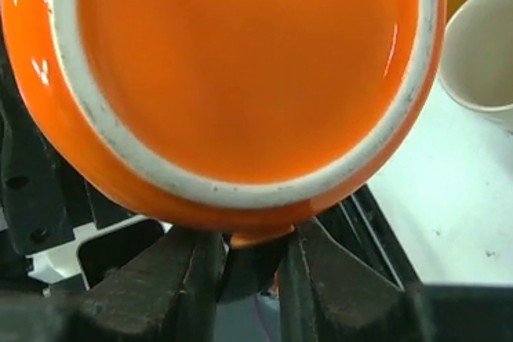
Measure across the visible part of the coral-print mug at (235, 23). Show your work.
Actual size: about 8.2 cm
Opposite edges: (3, 23), (443, 23)
Size in pixels = 443 - 3 = 440 px
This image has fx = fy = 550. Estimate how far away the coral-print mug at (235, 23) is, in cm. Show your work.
Depth = focal length * actual size / size in pixels = 550 * 8.2 / 440 = 10.2 cm
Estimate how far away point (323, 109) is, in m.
0.103
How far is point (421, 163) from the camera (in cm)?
51.9
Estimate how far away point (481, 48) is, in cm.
39.3
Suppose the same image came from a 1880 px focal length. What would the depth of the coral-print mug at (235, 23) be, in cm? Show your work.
Depth = focal length * actual size / size in pixels = 1880 * 8.2 / 440 = 35.0 cm
